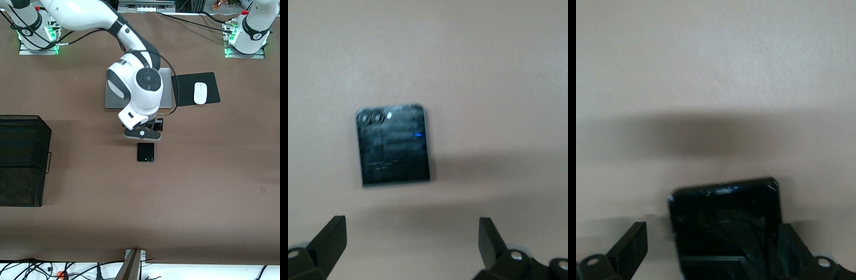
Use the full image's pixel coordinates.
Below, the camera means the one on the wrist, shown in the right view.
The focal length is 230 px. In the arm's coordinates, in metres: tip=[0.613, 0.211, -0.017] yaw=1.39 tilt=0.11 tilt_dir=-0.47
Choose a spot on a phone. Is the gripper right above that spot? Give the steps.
Phone: pixel (726, 221)
Where the gripper would land: (713, 228)
Error right in the image: about 0.009 m
Error up in the image: about 0.016 m
Image right, in the arm's axes = (cos(yaw), sin(yaw)) = (cos(1.39), sin(1.39)) = (0.180, 0.984)
Image up, in the arm's axes = (-sin(yaw), cos(yaw)) = (-0.984, 0.180)
Move = error right * image right + error up * image up = 0.009 * (0.180, 0.984) + 0.016 * (-0.984, 0.180) = (-0.014, 0.012) m
New position = tip + move = (0.613, 0.211) + (-0.014, 0.012) = (0.599, 0.223) m
Distance to move = sqrt((-0.014)^2 + 0.012^2) = 0.018 m
Lined up (within 0.02 m)? 0.018 < 0.02, so yes
